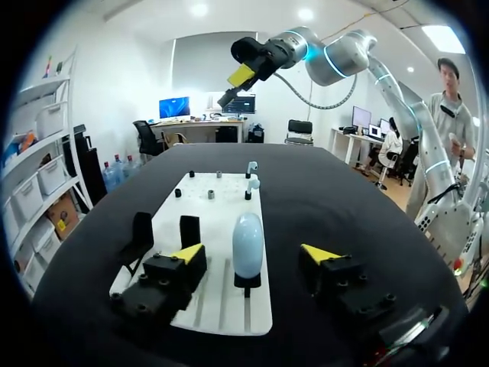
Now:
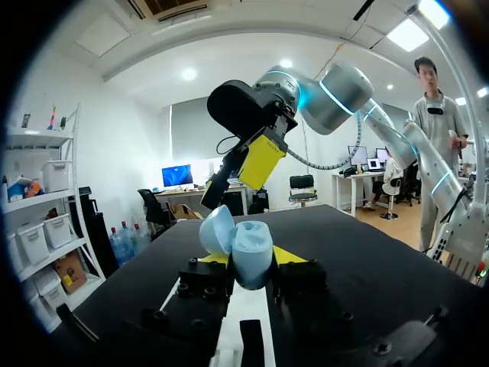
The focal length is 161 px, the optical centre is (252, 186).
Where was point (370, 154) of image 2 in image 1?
[373, 121]
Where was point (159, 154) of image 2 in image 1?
[158, 85]
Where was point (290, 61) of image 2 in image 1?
[311, 12]
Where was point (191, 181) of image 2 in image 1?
[188, 113]
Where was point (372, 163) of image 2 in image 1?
[373, 130]
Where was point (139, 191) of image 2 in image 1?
[134, 123]
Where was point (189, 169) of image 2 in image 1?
[187, 101]
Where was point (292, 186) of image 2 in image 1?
[289, 129]
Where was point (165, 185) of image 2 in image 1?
[161, 117]
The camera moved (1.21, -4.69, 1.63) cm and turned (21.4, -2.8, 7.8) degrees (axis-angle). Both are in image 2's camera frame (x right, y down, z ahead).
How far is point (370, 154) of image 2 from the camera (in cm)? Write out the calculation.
In image 1: (373, 121)
Lens distortion: too large to triangulate
Estimated depth ≈ 268.8 cm
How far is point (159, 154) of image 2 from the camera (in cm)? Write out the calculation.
In image 1: (158, 85)
Lens distortion: too large to triangulate
Estimated depth ≈ 284.2 cm
